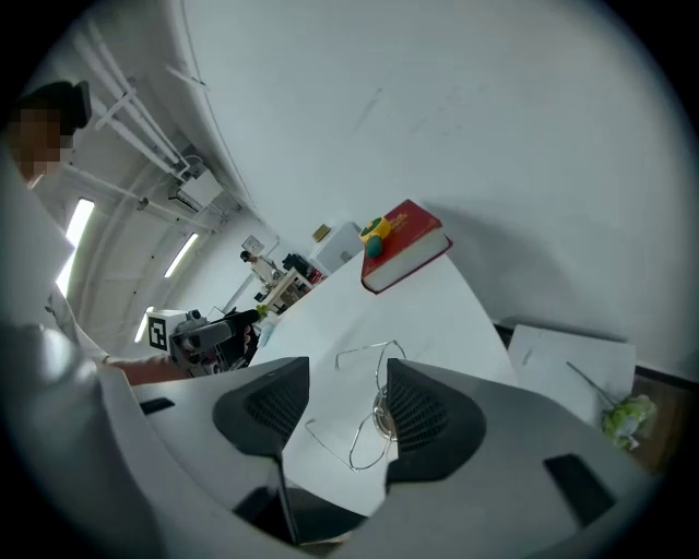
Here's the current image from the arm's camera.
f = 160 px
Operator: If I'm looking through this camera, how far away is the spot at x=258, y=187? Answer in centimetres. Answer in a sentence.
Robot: Seen from the camera, the spot at x=258, y=187 lies at a depth of 159 centimetres.
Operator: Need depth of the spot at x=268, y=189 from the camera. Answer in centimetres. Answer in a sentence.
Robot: In this image, the depth of the spot at x=268, y=189 is roughly 142 centimetres.
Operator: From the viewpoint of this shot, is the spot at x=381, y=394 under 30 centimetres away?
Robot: yes
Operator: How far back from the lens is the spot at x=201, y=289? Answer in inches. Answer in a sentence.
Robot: The estimated depth of the spot at x=201, y=289 from the camera is 133 inches.
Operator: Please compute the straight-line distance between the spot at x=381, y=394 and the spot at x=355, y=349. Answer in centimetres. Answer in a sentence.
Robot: The distance from the spot at x=381, y=394 to the spot at x=355, y=349 is 10 centimetres.
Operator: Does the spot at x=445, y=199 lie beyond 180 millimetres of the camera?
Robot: yes
